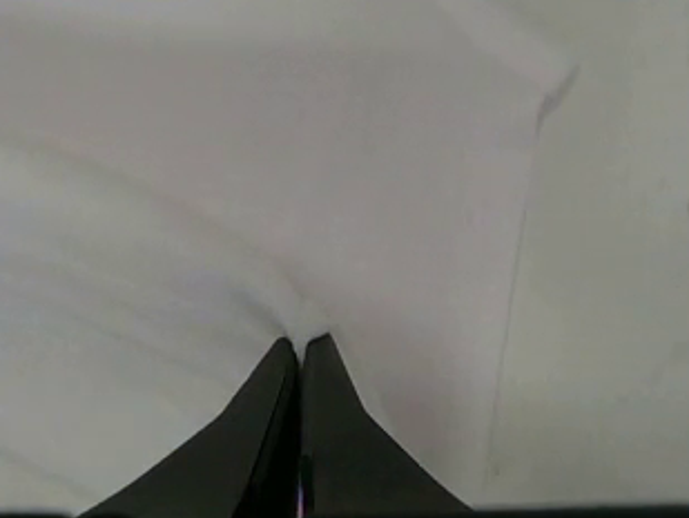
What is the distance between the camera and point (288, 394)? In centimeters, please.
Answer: About 11.7 centimeters.
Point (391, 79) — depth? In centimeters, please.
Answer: About 29.4 centimeters.
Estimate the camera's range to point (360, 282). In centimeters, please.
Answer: About 30.0 centimeters.
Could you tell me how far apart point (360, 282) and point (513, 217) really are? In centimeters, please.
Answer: About 5.8 centimeters.
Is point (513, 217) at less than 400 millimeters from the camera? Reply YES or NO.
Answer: YES.
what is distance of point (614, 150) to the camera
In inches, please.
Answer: About 10.2 inches.
